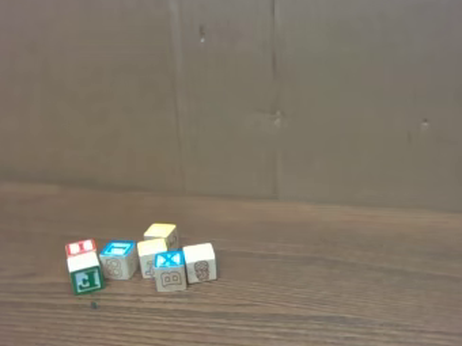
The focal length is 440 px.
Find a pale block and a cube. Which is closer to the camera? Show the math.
Pale block: pixel (161, 229), depth ~ 51.2 cm
Cube: pixel (200, 255), depth ~ 45.6 cm
Depths: 45.6 < 51.2
Closer: cube
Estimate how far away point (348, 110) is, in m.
0.570
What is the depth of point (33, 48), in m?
0.677
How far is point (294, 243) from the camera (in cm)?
53.1
